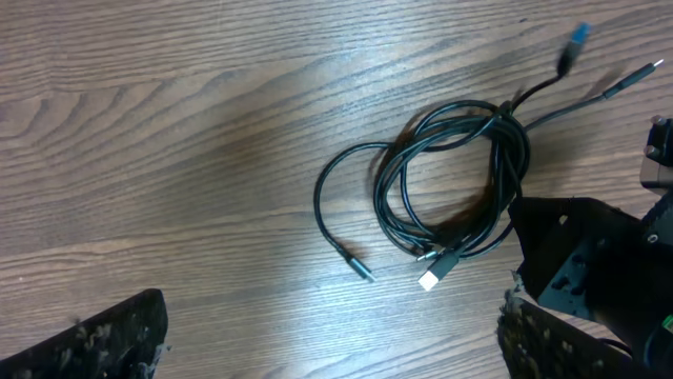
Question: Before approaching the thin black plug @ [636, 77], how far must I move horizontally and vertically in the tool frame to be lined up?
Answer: 25.9 cm to the right, then 3.1 cm up.

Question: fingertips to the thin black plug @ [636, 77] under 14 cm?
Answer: No.

